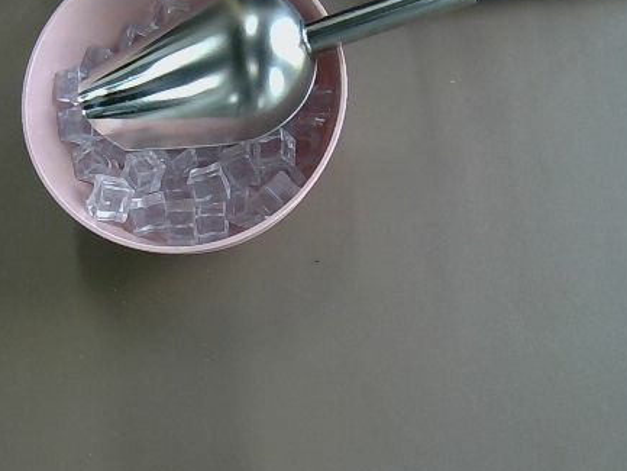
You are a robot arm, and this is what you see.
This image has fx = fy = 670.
How far does the camera sit from the point at 210,65, in cm?
Answer: 38.6
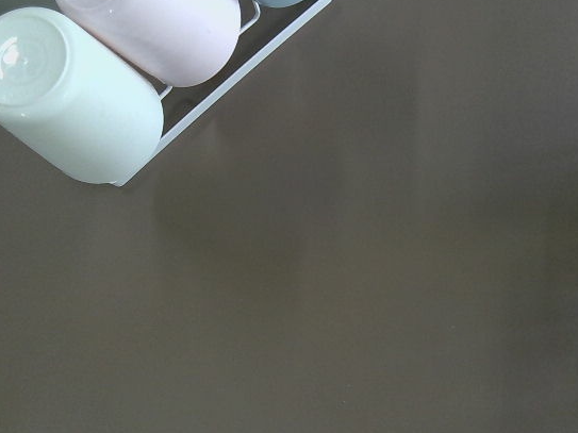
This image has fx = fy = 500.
How far does the camera sit from the point at 219,351, in cm?
Answer: 36.9
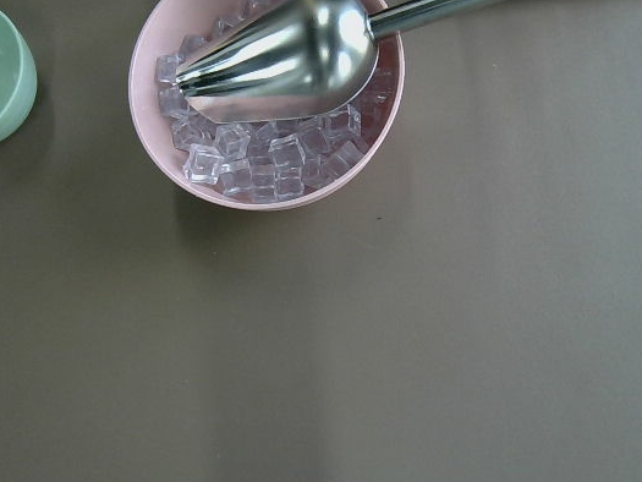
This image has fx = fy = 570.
How far does the camera sit from the point at 126,17, in cm?
Answer: 52.9
